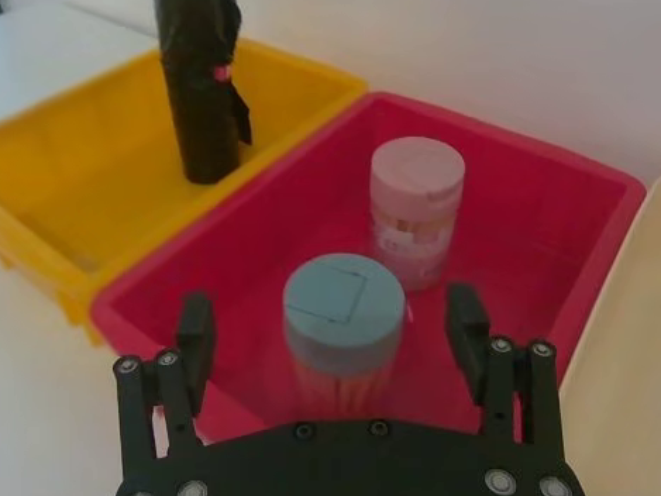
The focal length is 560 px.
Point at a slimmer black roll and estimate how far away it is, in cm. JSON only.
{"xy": [198, 11], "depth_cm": 32.6}
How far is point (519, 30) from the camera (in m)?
0.380
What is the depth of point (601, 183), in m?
0.305
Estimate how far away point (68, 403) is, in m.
0.283
